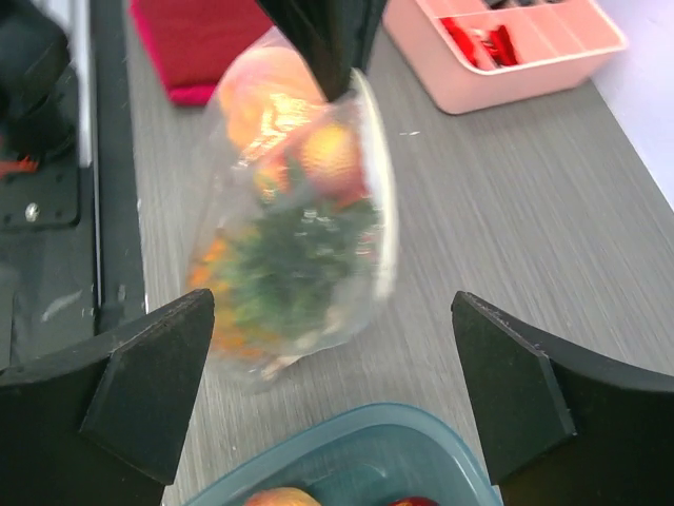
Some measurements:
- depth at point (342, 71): 19 centimeters.
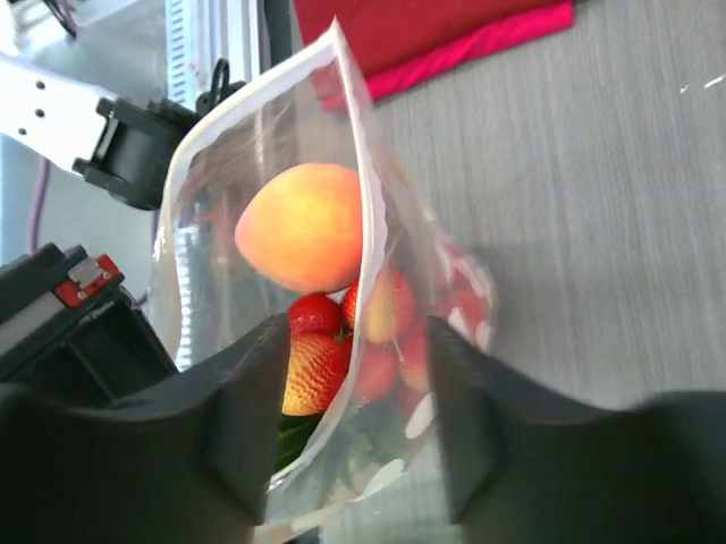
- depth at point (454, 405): 10 centimeters.
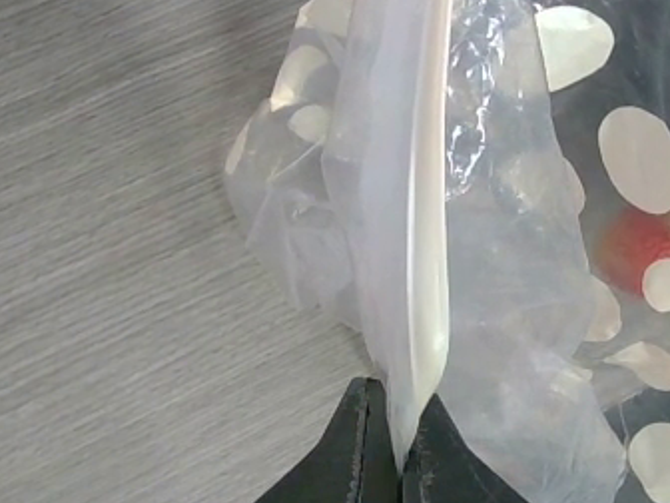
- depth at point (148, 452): 33 centimeters.
